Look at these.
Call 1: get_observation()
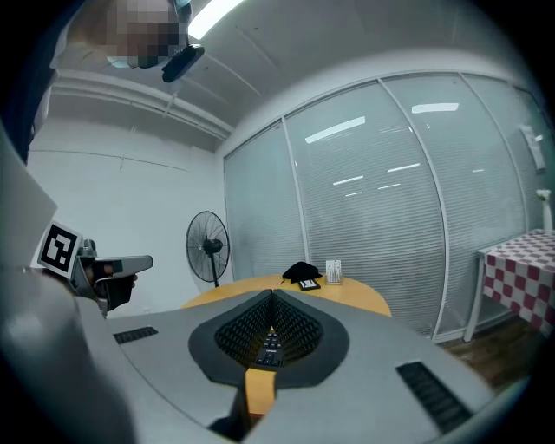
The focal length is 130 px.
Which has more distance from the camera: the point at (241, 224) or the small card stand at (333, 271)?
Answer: The point at (241, 224).
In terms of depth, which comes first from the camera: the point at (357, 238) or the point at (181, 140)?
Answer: The point at (357, 238).
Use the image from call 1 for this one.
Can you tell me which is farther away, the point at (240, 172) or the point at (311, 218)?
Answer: The point at (240, 172).
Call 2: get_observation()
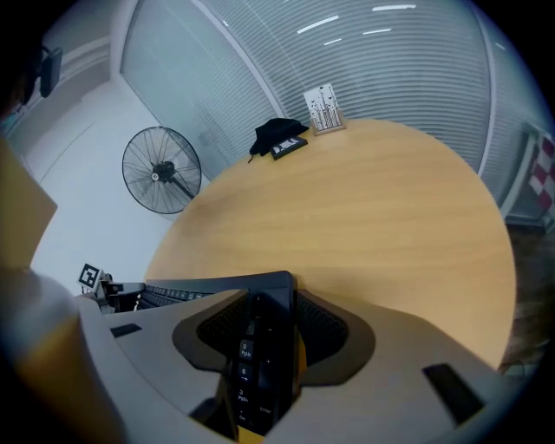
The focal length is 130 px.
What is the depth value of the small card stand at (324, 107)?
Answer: Around 0.31 m.
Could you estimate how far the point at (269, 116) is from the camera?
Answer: Around 0.63 m.
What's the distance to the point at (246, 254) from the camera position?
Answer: Around 0.18 m.
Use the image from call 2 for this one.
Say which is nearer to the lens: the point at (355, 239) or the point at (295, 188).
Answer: The point at (355, 239).
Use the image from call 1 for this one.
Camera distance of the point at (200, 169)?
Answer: Around 1.71 m.
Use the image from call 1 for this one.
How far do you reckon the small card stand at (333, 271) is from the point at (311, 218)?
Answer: Around 0.50 m.
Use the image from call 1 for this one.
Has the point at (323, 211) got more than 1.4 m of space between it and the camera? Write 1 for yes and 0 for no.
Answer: 0
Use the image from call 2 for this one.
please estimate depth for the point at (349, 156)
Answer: Around 0.21 m.
